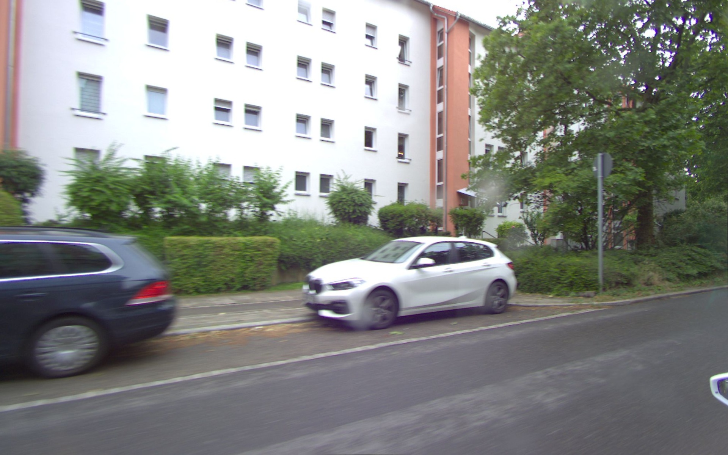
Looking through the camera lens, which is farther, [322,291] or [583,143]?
[583,143]

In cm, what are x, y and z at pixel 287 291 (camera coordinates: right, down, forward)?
(-227, 166, 1065)

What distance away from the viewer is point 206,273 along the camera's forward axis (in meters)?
10.5

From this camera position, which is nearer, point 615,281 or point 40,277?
point 40,277

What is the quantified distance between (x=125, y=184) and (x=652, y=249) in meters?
15.8

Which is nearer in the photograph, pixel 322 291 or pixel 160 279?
pixel 160 279

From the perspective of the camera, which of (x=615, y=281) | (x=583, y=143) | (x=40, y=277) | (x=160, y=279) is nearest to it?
(x=40, y=277)

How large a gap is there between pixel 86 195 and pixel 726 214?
2048 cm

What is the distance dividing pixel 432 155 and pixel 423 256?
1516 cm

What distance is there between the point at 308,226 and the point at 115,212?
5920mm

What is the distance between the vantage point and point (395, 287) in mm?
6050

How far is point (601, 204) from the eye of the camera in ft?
31.5

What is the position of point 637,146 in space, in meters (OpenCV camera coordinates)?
(6.92, -2.06, 9.52)

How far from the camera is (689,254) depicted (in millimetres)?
11407

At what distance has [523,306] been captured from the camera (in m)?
7.48

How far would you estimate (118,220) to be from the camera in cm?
1082

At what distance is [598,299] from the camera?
25.5 feet

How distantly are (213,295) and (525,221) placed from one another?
1664cm

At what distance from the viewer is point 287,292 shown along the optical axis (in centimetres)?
1048

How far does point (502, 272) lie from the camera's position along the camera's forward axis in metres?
7.30

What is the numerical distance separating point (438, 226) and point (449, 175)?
2840 mm

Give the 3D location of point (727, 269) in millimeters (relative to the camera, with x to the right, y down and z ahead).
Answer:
(12409, 1295, 12838)

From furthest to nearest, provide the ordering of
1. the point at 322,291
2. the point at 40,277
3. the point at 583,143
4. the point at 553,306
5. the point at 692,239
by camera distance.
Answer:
the point at 692,239, the point at 583,143, the point at 553,306, the point at 322,291, the point at 40,277
